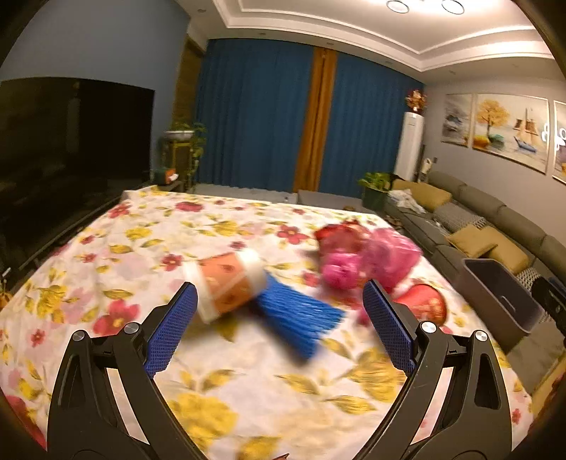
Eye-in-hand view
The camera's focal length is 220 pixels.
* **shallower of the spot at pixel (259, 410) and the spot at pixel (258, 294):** The spot at pixel (259, 410)
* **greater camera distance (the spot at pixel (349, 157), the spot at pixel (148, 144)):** The spot at pixel (349, 157)
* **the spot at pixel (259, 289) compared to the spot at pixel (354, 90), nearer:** The spot at pixel (259, 289)
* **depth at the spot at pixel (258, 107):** 9.2 feet
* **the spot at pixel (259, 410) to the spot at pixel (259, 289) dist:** 0.4 feet
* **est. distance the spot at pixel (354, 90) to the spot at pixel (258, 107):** 4.9 feet
